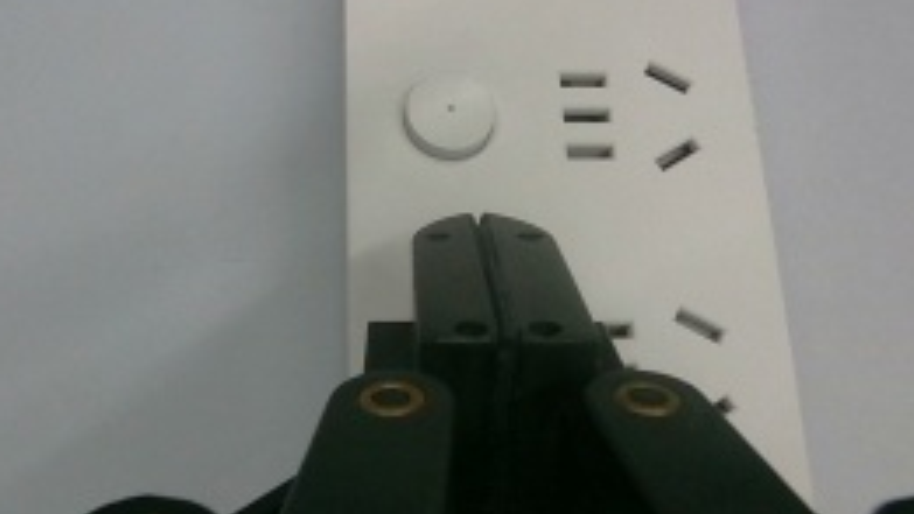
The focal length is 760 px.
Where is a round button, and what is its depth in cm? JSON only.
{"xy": [453, 106], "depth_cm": 12.8}
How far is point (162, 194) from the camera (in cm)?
15.1
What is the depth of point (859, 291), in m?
0.15
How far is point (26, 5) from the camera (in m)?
0.16
